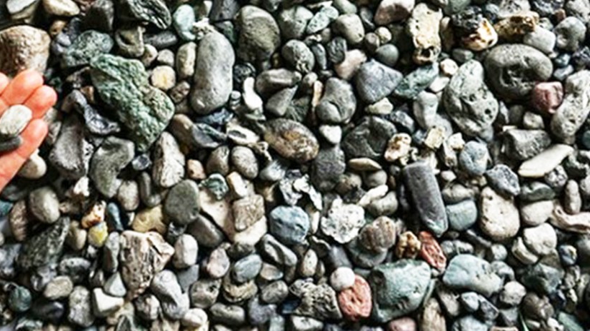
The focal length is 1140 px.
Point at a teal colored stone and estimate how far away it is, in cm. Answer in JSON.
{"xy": [132, 98], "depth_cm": 85.1}
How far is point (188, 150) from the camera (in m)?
0.87
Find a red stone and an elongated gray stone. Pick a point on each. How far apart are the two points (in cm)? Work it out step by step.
Red stone: pixel (356, 300), depth ≈ 84.6 cm
Elongated gray stone: pixel (426, 196), depth ≈ 85.7 cm
Gap across the image ≈ 9.4 cm
Depth gap = 85.7 − 84.6 = 1.1 cm
Total distance = √(gap across the image² + depth gap²) = √(9.4² + 1.1²) = 9.5 cm
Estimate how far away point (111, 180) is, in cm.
84.7
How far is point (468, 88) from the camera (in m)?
0.88
